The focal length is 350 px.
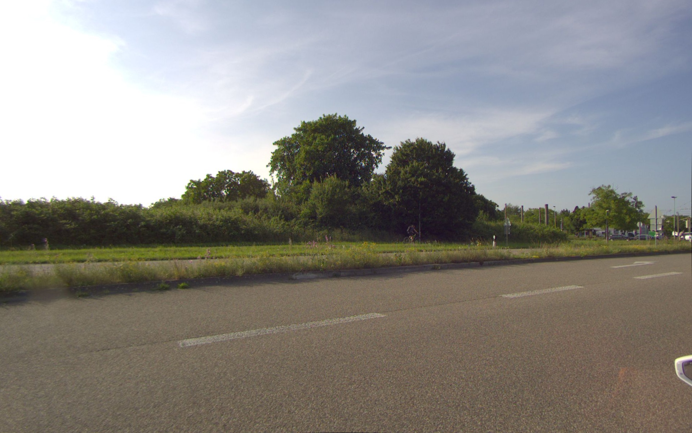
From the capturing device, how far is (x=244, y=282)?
26.1 ft

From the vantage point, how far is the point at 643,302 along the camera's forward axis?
6623 millimetres

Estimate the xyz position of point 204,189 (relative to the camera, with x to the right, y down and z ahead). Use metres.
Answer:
(-22.64, -4.48, 55.92)

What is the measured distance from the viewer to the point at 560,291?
301 inches

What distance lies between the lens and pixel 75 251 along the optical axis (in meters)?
17.2

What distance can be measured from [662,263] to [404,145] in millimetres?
25956

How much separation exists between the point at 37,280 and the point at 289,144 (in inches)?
1750

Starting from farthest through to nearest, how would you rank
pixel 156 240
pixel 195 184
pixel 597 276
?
pixel 195 184 > pixel 156 240 > pixel 597 276

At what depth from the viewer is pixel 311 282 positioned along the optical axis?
8094 millimetres

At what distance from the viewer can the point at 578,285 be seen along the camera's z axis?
832 cm

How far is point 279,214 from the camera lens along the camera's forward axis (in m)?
34.5

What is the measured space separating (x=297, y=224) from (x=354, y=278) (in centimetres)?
2451

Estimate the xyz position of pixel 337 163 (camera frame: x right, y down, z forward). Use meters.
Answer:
(-1.44, -6.99, 46.47)

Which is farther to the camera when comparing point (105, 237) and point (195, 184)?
point (195, 184)

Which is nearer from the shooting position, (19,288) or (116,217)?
(19,288)

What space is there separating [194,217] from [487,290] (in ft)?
81.8

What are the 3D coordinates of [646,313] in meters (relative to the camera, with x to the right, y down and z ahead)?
(4.92, 1.50, 5.86)

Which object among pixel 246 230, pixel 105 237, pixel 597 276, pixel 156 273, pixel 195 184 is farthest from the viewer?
pixel 195 184

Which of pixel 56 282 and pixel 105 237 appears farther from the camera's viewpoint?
pixel 105 237

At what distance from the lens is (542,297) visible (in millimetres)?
6869

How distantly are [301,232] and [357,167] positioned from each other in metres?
19.2

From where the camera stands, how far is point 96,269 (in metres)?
7.46

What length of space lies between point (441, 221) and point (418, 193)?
226 inches
